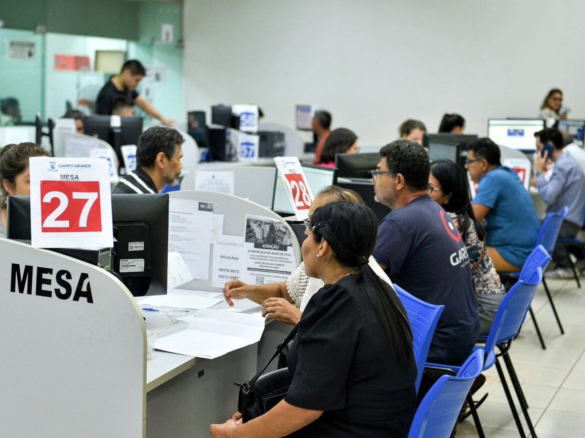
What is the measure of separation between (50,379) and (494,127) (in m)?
6.69

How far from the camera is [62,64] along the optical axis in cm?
890

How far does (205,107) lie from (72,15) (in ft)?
8.58

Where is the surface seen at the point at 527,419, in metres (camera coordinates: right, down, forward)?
(1.00, 0.86, 3.16)

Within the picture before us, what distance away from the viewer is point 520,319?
9.64 ft

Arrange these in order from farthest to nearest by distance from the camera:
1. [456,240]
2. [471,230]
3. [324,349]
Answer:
[471,230] > [456,240] > [324,349]

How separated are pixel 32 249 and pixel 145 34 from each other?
30.3 ft

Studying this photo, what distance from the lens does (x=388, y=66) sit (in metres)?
9.94

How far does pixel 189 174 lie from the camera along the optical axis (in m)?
4.02

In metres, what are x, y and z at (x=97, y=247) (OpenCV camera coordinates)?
(-0.50, 0.07, 1.89)

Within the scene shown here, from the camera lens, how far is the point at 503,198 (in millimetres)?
4290

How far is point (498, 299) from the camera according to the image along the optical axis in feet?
10.6

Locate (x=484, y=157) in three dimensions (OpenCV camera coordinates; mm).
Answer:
(1136, -366, 4386)

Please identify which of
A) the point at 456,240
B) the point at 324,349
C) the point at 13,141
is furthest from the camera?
the point at 13,141

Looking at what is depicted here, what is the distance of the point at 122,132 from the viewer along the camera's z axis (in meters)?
6.03

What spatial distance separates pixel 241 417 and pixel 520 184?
2899mm

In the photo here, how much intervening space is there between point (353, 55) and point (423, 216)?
25.5ft

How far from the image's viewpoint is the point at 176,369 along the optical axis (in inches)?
75.7

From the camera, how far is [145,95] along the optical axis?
10358mm

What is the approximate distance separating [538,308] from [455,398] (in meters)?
3.91

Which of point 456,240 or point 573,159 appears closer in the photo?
point 456,240

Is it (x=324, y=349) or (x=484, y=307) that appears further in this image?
(x=484, y=307)
